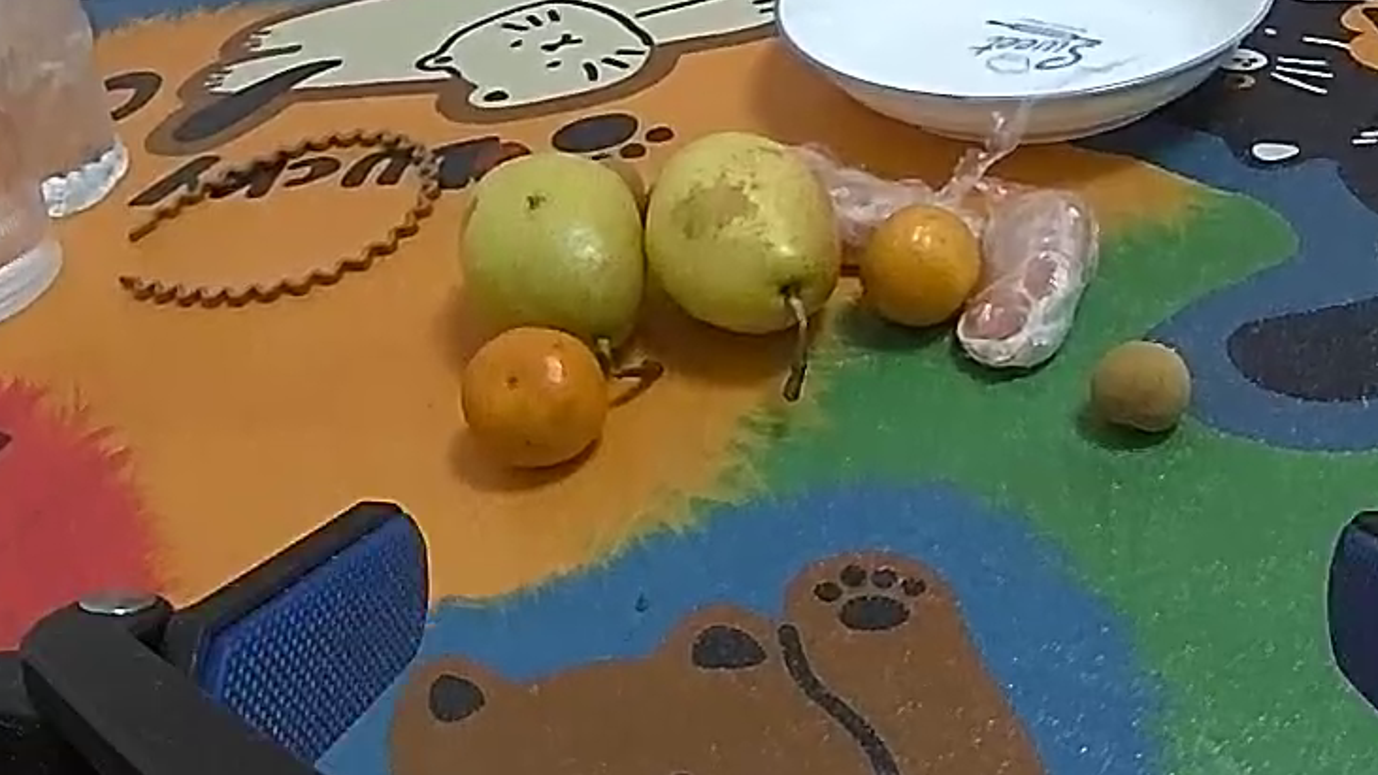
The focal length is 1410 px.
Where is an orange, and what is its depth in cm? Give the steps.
Location: (536, 393)
Opposite edges: (462, 413), (610, 383)
Apparent span = √((610 − 462)² + (413 − 383)²) = 151 px
Physical span ≈ 4.5 cm
Distance from the camera = focal length × physical span / apparent span = 1410 × 4.5 / 151 = 42.0 cm
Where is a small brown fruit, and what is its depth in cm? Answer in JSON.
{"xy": [1139, 389], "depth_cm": 39.2}
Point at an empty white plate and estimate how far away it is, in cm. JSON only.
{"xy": [1022, 21], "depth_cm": 62.1}
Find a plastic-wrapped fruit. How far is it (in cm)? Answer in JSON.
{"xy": [1026, 304], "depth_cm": 42.7}
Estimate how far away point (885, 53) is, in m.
0.60
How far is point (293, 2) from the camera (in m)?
0.78
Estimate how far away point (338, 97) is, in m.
0.66
